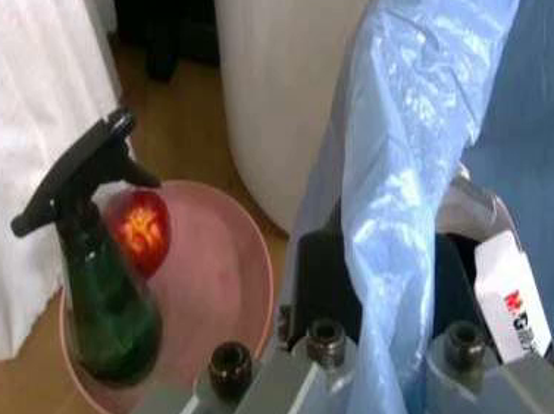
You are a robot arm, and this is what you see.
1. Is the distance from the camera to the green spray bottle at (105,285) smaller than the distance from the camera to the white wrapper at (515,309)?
No
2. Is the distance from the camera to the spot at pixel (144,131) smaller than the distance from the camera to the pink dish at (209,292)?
No
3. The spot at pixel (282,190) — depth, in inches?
19.8 inches
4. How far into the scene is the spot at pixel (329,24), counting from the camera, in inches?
13.6 inches
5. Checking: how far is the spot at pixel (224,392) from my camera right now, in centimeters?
9.0 centimeters
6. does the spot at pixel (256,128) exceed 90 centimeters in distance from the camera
No
